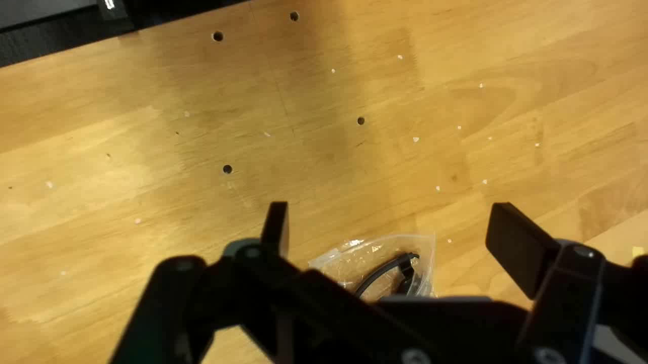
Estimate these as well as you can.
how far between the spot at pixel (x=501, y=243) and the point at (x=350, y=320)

9.6 cm

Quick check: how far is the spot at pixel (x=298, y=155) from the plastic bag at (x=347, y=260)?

14.1 cm

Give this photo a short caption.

Gripper above a bagged black item on wood

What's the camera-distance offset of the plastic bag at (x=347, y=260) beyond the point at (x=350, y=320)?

37.0 cm

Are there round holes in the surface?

Yes, several dark round holes.

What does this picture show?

A black gripper reaches over a light wooden surface with small holes and white specks, where a clear plastic bag holds a black, cable-like item.

